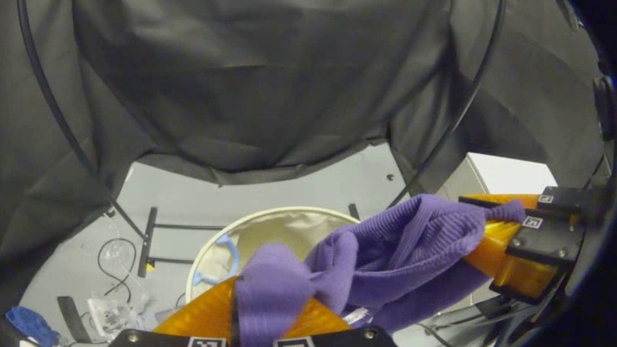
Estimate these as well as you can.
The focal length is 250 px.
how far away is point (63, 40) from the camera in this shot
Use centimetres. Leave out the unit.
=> 44.7
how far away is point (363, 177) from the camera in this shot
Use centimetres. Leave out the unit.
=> 114.5
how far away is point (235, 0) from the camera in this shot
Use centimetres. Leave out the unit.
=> 47.5
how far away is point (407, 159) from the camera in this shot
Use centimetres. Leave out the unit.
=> 115.5
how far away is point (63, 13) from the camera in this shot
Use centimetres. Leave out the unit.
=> 37.1
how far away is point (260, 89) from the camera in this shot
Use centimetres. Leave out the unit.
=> 70.1
